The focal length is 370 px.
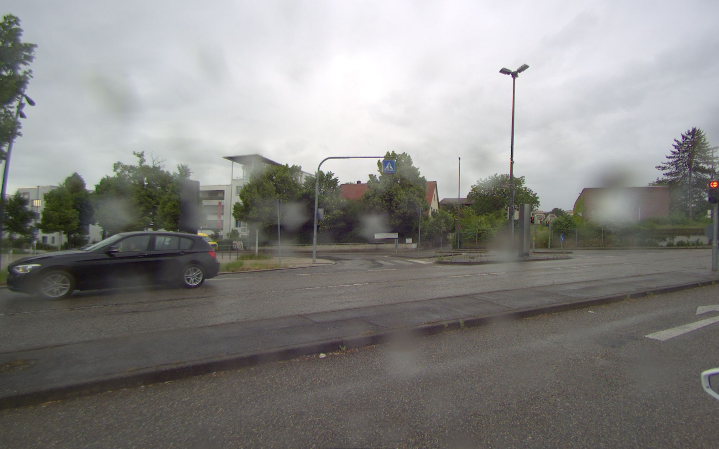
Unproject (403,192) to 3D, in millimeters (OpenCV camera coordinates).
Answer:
(4616, -3766, 41785)

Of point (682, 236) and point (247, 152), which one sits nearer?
point (682, 236)

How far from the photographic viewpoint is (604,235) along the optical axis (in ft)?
126

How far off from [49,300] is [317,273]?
22.4ft

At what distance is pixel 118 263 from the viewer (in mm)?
8350

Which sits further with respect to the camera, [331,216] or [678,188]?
[678,188]

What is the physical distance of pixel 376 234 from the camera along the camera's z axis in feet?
151

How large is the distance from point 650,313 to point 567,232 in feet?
123

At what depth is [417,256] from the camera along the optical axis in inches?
874

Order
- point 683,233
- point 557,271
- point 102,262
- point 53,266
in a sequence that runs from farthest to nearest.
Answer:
point 683,233 > point 557,271 > point 102,262 > point 53,266

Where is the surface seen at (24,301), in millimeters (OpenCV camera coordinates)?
(-6614, 1392, 7224)

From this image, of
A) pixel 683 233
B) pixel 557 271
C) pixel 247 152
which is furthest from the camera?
pixel 247 152

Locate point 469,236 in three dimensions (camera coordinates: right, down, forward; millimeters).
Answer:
(12442, 1028, 42799)

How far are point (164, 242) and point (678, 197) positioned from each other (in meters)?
96.7

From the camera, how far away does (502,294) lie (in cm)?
746

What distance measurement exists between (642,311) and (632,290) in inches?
79.2

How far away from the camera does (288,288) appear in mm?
8965

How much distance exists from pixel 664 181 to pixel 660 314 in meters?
79.7

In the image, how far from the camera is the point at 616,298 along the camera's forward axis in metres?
7.94

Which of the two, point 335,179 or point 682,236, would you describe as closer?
point 682,236

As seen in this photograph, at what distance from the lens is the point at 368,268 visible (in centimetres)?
1380

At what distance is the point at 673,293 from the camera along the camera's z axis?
866 cm

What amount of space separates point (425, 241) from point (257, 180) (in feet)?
86.5
